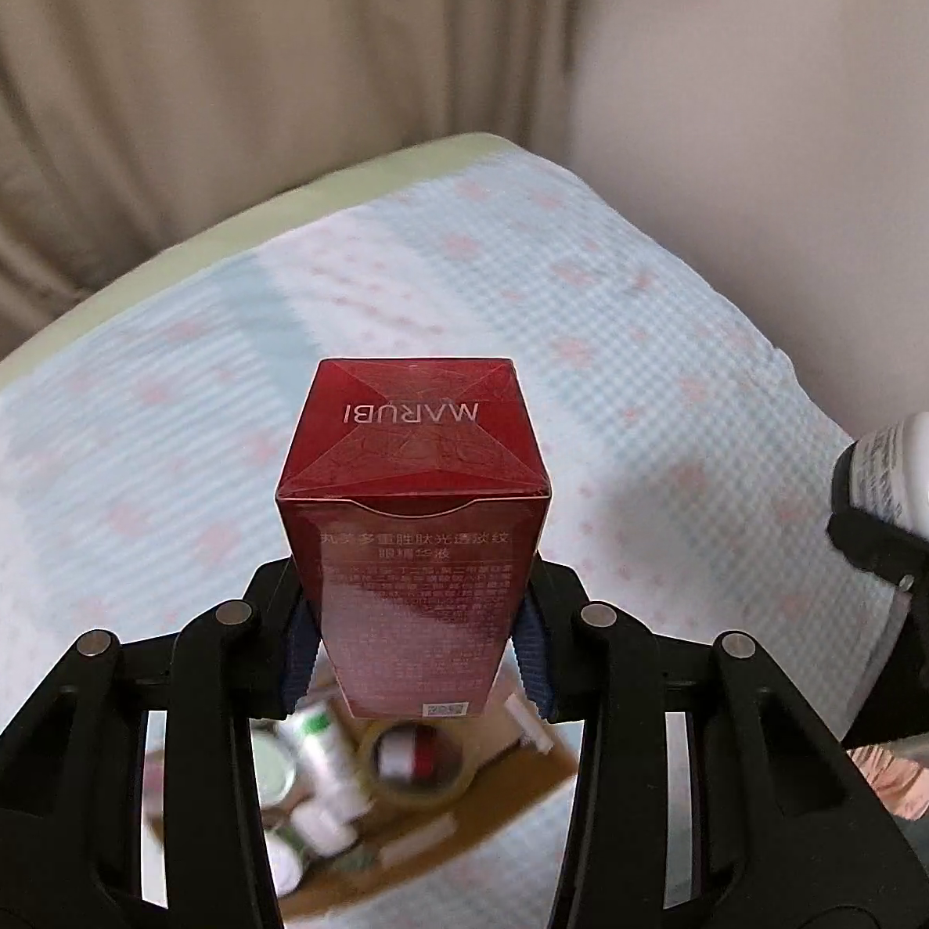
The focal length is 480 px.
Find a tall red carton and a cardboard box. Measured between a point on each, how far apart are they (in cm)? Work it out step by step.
Tall red carton: pixel (414, 519), depth ≈ 7.4 cm
Cardboard box: pixel (496, 789), depth ≈ 28.7 cm
Offset in the image plane ≈ 28.6 cm
Depth offset = 28.7 − 7.4 = 21.3 cm
Total distance = √(offset in the image plane² + depth offset²) = √(28.6² + 21.3²) = 35.7 cm
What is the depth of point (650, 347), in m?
0.500
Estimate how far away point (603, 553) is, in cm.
39.1
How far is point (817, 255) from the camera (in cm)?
49.2
